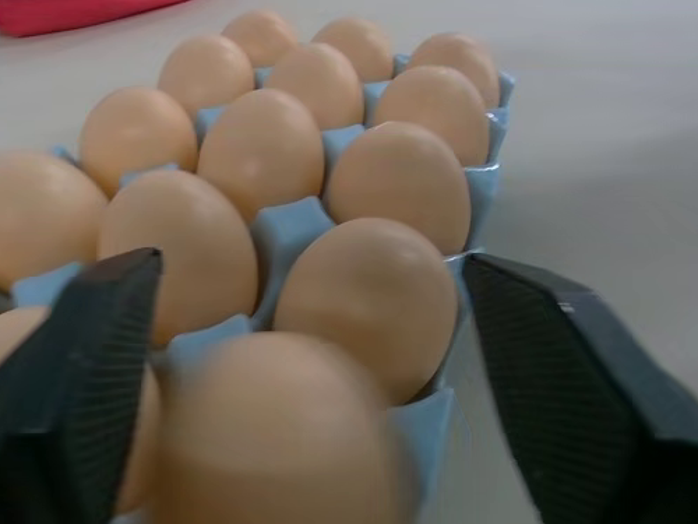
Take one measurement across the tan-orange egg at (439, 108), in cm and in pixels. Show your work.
Physical size ≈ 3.6 cm
Edges: (389, 84), (487, 131)
Size in the image = √((487 - 389)² + (131 - 84)²) = 109 px
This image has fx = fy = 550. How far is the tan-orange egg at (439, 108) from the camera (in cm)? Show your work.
Depth = focal length · physical size / size in the image = 550 · 3.6 / 109 = 18.2 cm
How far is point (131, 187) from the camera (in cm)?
13.8
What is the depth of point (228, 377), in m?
0.10
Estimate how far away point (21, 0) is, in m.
0.36
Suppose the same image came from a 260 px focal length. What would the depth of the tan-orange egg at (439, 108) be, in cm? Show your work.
Depth = focal length · physical size / size in the image = 260 · 3.6 / 109 = 8.6 cm
